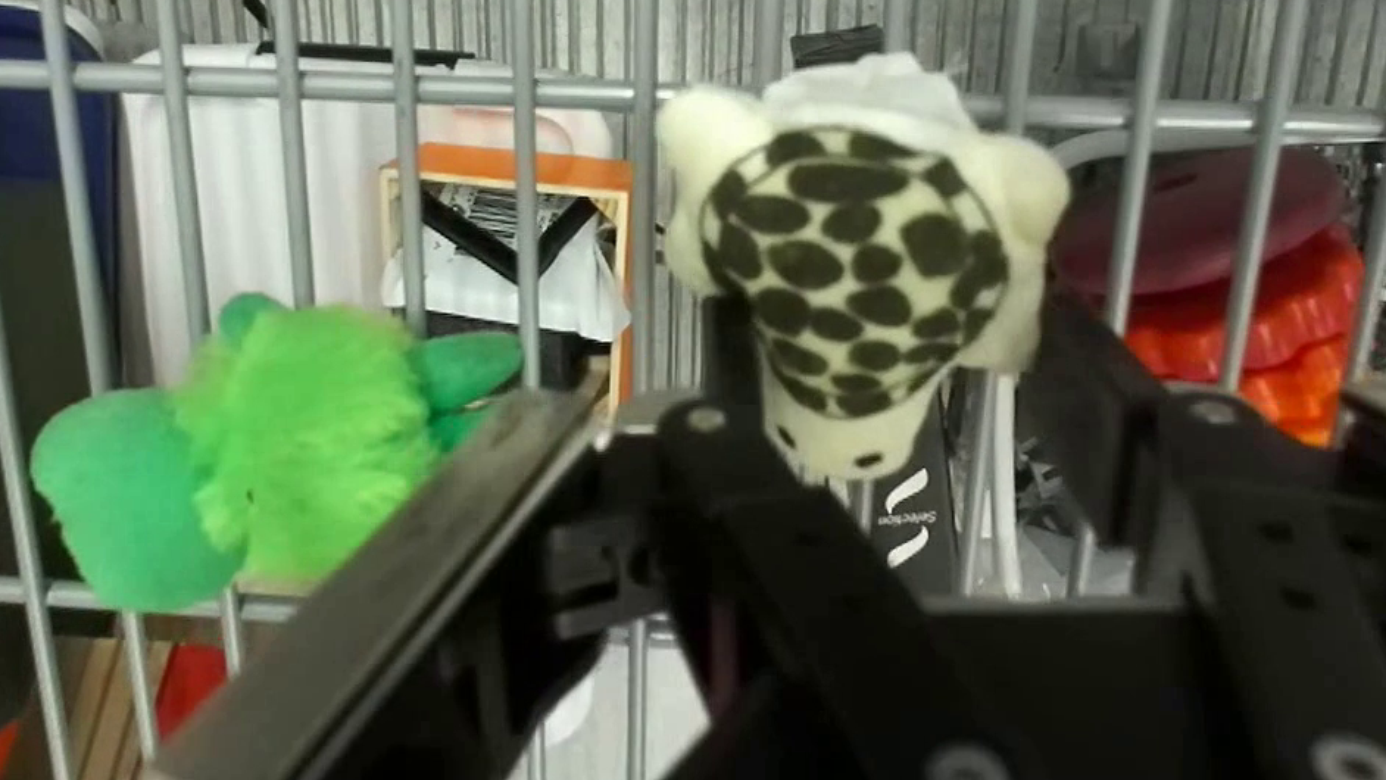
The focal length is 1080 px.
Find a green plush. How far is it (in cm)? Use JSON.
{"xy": [212, 481], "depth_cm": 16.6}
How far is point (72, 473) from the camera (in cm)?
17.1
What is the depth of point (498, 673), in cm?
9.9
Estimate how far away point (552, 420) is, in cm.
11.7
